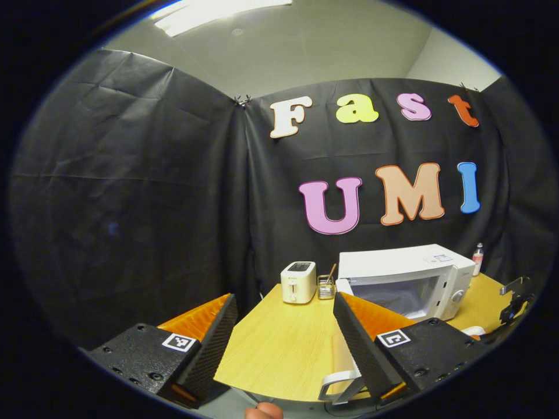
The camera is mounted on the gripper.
The distance from the camera to the spot at pixel 124,184 is 43.2 cm.
Comparing the microwave located at 405,279 and the spot at pixel 303,88, the smaller distance from the camera belongs to the microwave located at 405,279.
Checking the spot at pixel 325,181 against the spot at pixel 163,310, the one with less depth is the spot at pixel 163,310.
Looking through the camera, the spot at pixel 134,214 is about 45.9 cm away.
